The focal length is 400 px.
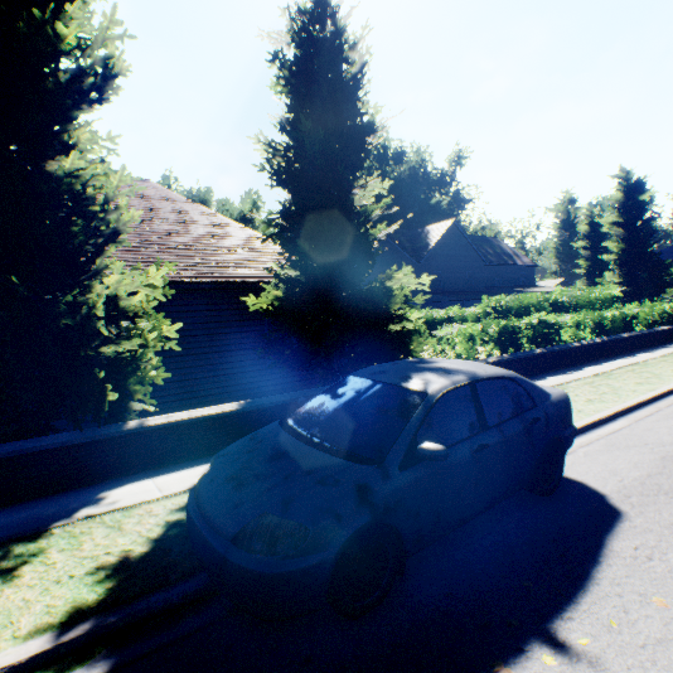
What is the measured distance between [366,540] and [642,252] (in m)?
50.4

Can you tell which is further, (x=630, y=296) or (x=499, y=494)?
(x=630, y=296)

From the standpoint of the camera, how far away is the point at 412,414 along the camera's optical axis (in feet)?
12.8

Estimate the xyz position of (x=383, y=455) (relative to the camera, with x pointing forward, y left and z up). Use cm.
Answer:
(357, -41, -103)

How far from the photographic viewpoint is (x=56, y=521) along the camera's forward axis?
15.8ft

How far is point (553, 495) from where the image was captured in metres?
5.10

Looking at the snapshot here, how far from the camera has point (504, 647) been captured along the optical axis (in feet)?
9.57

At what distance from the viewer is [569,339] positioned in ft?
52.0

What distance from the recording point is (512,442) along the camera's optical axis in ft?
14.7

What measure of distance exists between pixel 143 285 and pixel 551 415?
22.6ft

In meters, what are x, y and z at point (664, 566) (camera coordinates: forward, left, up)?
(3.70, -2.85, -1.99)

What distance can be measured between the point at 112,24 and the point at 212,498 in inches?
307

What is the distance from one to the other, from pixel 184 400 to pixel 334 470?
27.3 feet

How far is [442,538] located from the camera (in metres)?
4.28

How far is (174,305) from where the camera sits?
10.5 meters

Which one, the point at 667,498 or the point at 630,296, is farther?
the point at 630,296

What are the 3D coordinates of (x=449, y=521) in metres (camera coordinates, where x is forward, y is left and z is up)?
(3.90, -1.05, -1.73)

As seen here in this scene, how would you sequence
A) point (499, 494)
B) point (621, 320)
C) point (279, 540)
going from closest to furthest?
1. point (279, 540)
2. point (499, 494)
3. point (621, 320)

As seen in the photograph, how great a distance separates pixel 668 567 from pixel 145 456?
6543mm

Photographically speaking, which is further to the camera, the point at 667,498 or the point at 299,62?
the point at 299,62

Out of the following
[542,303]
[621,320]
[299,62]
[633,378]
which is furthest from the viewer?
[542,303]

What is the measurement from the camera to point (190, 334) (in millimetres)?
10764

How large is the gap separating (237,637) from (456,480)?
7.28 feet
